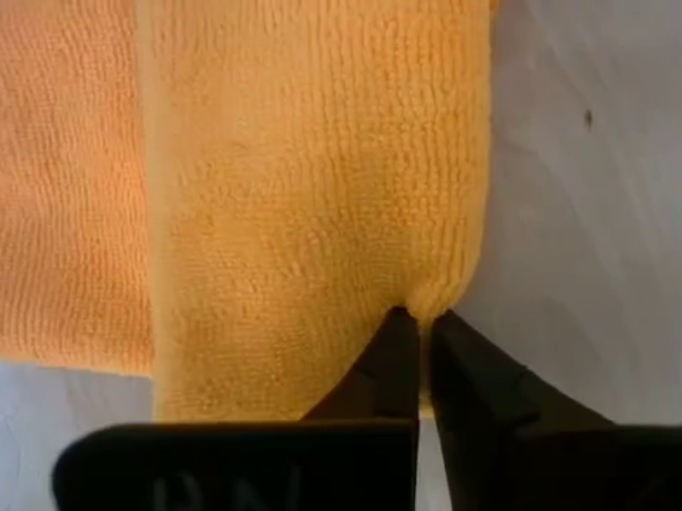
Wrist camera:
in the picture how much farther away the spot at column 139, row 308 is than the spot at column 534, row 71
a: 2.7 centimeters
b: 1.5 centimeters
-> a: 2.7 centimeters
